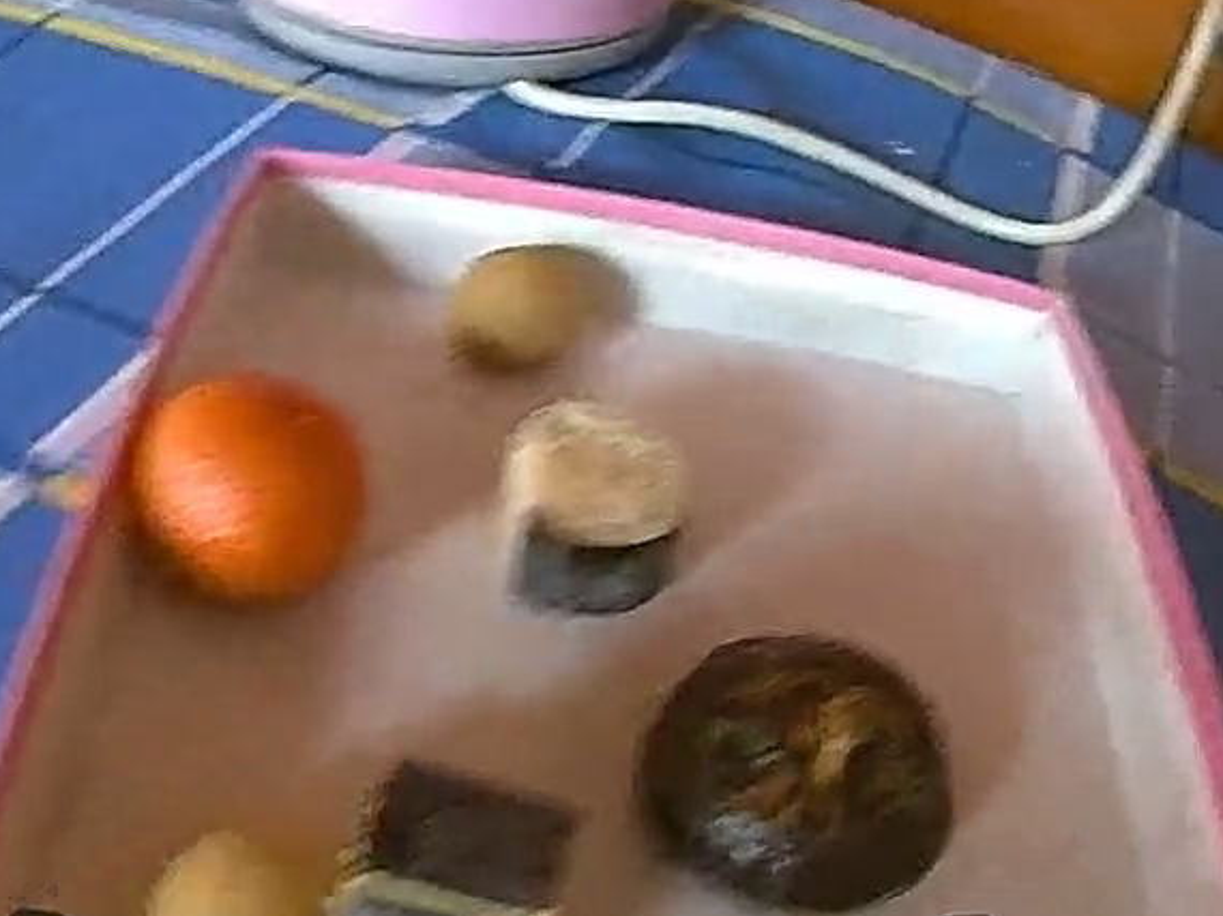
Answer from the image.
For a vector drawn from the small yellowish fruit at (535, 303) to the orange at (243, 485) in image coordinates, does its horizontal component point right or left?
left

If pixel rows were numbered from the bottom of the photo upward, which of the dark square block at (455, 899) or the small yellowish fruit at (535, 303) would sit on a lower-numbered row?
the dark square block

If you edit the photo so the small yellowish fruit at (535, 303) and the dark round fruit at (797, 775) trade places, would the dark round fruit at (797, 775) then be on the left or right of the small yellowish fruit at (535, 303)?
left

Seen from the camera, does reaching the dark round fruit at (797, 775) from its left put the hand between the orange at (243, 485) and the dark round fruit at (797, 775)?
yes

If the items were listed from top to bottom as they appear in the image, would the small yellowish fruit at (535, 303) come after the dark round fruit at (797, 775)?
no

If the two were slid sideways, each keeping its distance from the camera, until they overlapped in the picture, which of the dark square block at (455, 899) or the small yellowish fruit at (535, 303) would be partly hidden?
the small yellowish fruit

